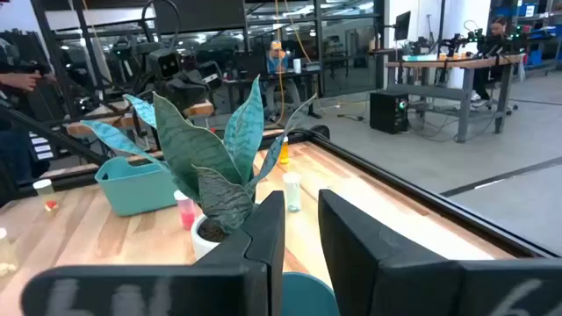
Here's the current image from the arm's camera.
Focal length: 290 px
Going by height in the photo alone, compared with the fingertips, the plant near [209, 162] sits higher.
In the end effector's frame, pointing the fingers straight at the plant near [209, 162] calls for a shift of 6.9 centimeters to the left and 3.5 centimeters down.
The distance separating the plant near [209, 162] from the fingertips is 15.0 centimeters.
